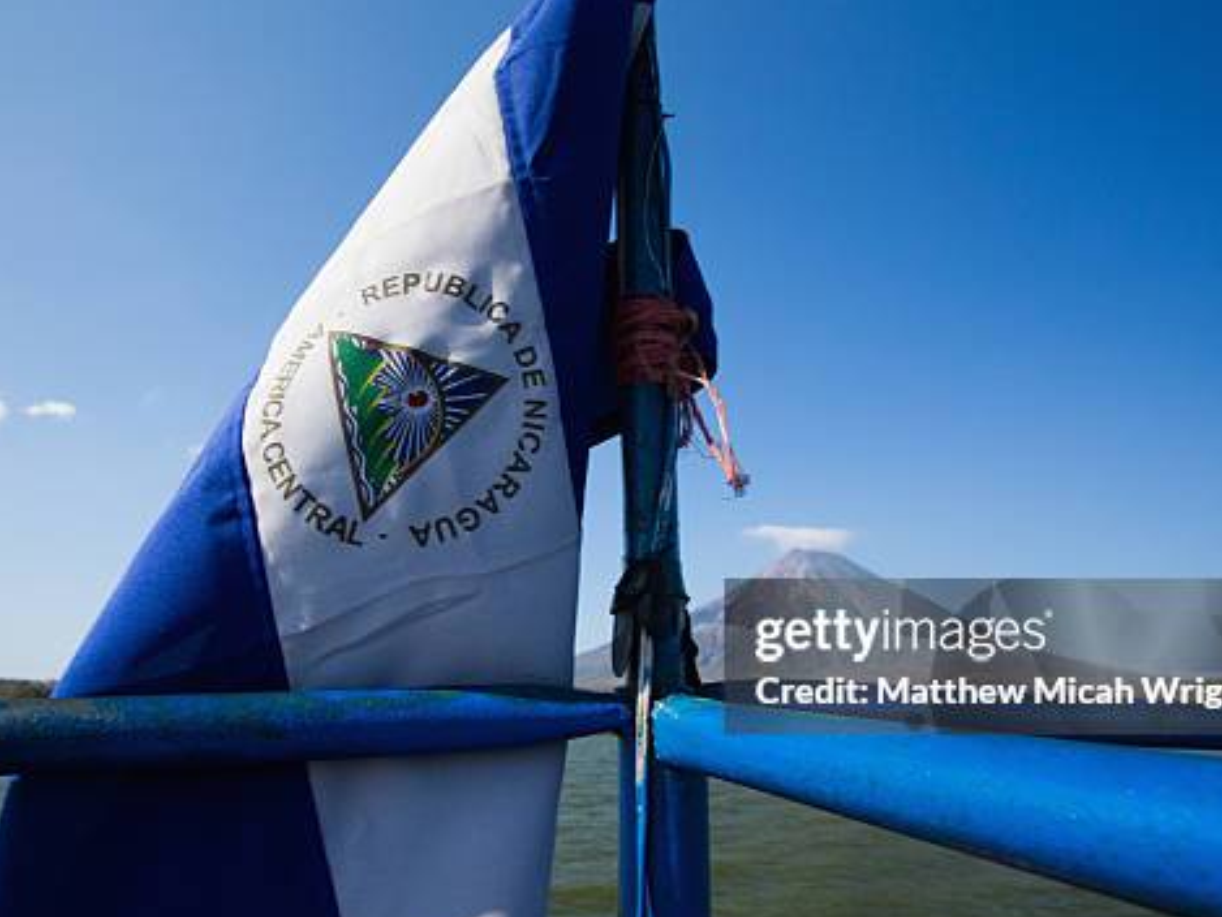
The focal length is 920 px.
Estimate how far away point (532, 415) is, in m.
0.510
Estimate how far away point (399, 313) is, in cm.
50.6
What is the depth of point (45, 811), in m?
0.434
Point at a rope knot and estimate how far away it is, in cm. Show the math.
Location: (676, 373)
Opposite edges: (626, 295), (743, 491)
Size in the image = √((743 - 626)² + (491 - 295)²) = 228 px
Actual size ≈ 13.0 cm
Distance = focal length × actual size / size in the image = 920 × 13.0 / 228 = 52.5 cm
